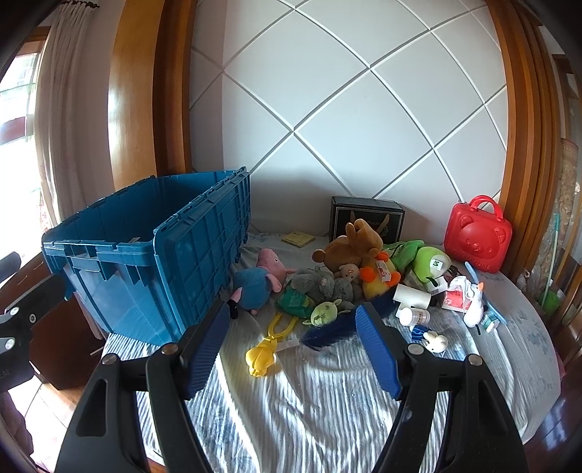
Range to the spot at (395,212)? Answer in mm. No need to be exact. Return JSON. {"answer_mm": 770}
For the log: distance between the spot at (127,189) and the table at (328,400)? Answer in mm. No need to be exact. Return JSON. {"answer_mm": 823}
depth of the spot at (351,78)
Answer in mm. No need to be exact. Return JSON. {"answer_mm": 667}
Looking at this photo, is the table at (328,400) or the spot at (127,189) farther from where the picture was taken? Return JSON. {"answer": "spot at (127,189)"}
